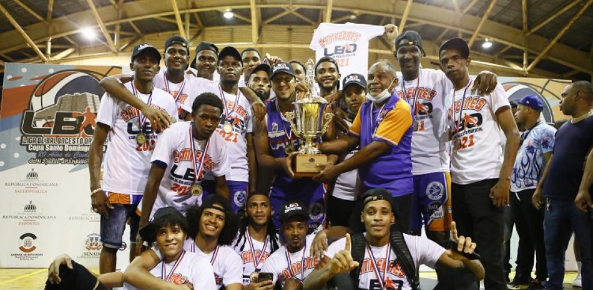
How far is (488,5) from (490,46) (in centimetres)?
265

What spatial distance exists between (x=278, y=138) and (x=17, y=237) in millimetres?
4997

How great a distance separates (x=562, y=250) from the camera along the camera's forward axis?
4.18 meters

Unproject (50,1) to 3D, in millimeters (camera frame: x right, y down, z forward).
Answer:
(-5885, -3431, 10891)

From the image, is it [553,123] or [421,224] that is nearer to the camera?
[421,224]

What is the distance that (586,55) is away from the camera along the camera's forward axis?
13516 millimetres

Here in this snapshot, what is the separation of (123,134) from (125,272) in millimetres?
1056

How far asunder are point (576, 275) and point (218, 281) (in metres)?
5.56

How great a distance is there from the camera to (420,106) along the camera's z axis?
369 centimetres

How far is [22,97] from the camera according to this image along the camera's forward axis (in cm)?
677

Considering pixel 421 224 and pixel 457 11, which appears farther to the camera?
pixel 457 11

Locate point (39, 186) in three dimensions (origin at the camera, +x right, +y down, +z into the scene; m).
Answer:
(-3.75, 0.60, 6.63)

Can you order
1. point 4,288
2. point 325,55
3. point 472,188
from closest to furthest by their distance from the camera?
1. point 472,188
2. point 4,288
3. point 325,55

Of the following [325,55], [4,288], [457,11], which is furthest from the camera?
[457,11]

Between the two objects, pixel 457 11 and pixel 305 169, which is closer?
pixel 305 169

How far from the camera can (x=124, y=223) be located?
11.1 feet

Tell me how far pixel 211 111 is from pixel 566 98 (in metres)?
3.18

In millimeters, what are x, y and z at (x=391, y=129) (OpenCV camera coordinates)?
(673, -111, 3244)

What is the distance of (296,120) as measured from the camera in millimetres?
3695

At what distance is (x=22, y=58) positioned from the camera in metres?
15.0

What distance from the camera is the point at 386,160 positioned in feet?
10.9

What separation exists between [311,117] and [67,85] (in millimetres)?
4863

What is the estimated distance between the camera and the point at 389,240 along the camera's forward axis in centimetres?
313
